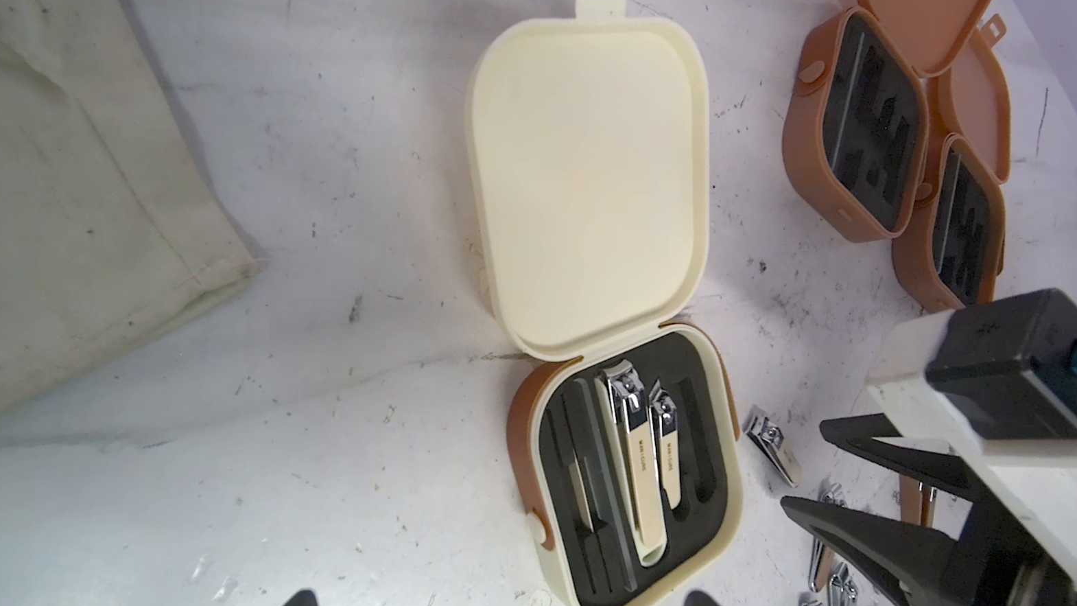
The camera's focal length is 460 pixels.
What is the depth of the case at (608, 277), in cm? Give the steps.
Physical size ≈ 21.9 cm
Endpoints: (574, 17), (652, 605)
Apparent size = √((652 − 574)² + (605 − 17)²) = 593 px
Depth = focal length × physical size ÷ apparent size = 460 × 21.9 ÷ 593 = 17.0 cm
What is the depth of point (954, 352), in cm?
14.2
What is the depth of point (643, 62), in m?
0.175
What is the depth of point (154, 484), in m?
0.137
